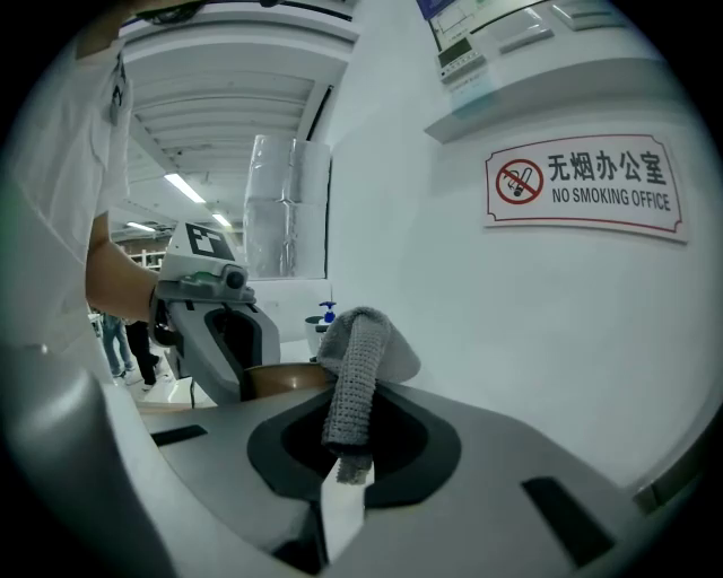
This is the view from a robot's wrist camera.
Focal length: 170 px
Give the depth of the grey knitted cloth located at (358, 367) relative to the camera.
A: 39.6cm
B: 18.6cm
C: 8.7cm
D: 4.1cm
C
what is distance of the point at (426, 143) to the camera
A: 15.5cm
B: 26.9cm
B
distance camera the bowl located at (285, 378)
A: 8.9cm
B: 1.9cm
C: 4.1cm
A
Depth of the point at (382, 317) from the viewer?
A: 5.9cm
B: 3.2cm
C: 11.0cm
D: 1.7cm
C
The point at (355, 305) vs the point at (369, 289): how much deeper into the scene is the first?
A: 7.6cm
B: 14.4cm
A
Need the camera-distance difference: the point at (412, 303) minus the point at (496, 392).
A: 32.9cm
B: 71.3cm
C: 7.0cm
D: 15.2cm
D
